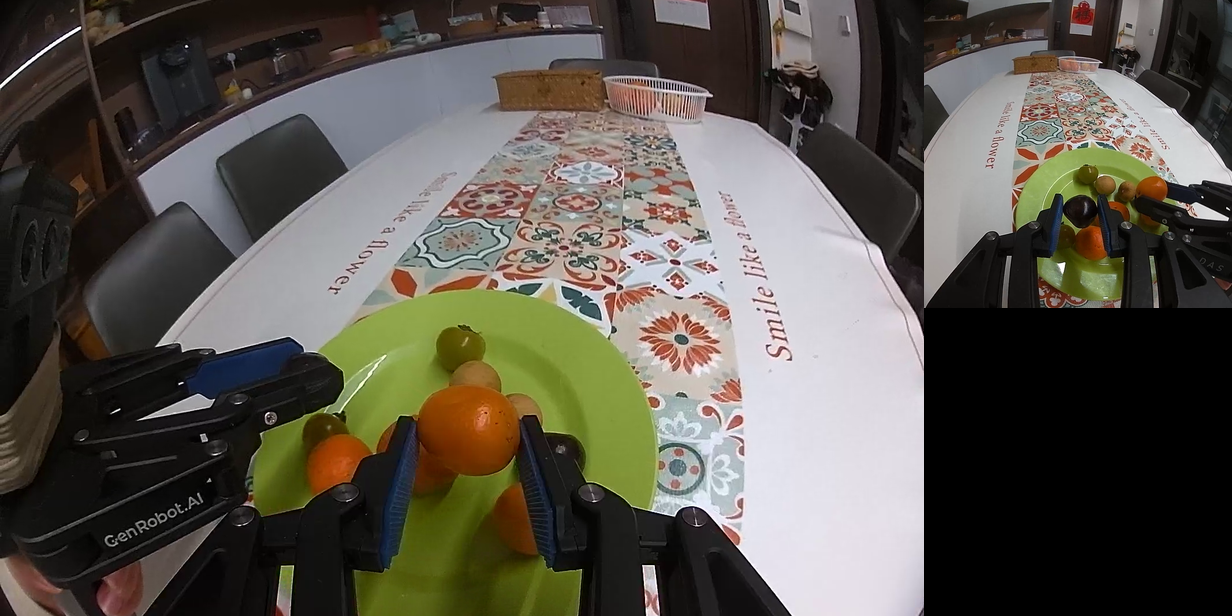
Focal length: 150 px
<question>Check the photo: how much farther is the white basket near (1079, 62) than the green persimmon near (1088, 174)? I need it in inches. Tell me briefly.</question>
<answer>Depth difference is 20.1 inches.</answer>
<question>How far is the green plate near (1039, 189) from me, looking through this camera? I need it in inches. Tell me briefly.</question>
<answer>Depth: 7.2 inches.</answer>
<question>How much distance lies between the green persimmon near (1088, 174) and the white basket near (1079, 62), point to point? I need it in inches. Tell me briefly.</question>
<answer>Just about 29.3 inches.</answer>
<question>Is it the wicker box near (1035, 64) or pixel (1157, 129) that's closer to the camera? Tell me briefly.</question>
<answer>Closer: pixel (1157, 129)</answer>
